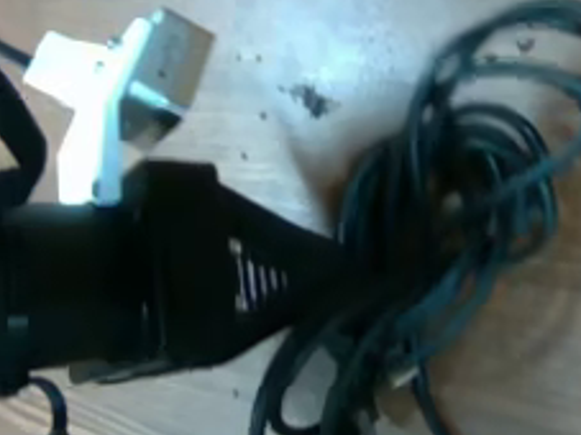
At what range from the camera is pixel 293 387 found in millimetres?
370

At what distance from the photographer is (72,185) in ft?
0.987

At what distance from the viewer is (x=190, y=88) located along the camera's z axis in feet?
1.011

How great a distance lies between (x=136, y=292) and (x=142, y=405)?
0.166m

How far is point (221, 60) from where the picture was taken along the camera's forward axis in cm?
41.7

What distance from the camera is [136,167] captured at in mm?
279

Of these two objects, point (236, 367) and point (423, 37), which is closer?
point (423, 37)

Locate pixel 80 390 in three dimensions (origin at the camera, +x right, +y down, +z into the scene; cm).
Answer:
(-11.0, 9.1, 45.1)

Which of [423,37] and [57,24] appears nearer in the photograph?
[423,37]

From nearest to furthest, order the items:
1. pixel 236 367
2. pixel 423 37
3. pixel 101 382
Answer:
pixel 101 382 < pixel 423 37 < pixel 236 367

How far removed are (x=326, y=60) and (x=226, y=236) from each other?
0.420 ft

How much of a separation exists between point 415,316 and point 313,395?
0.221ft

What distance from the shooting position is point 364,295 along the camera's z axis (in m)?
0.325

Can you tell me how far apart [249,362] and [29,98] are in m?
0.227

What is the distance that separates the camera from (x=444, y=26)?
13.54 inches

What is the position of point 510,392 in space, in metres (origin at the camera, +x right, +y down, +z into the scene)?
(0.084, 0.066, 0.311)

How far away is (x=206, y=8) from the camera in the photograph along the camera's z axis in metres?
0.427

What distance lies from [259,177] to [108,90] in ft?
0.376

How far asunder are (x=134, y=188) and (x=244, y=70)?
0.146 meters

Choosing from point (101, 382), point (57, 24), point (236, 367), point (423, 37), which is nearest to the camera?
point (101, 382)

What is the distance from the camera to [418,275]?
1.070 ft

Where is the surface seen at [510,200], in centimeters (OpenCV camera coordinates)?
(8.4, -0.6, 31.2)
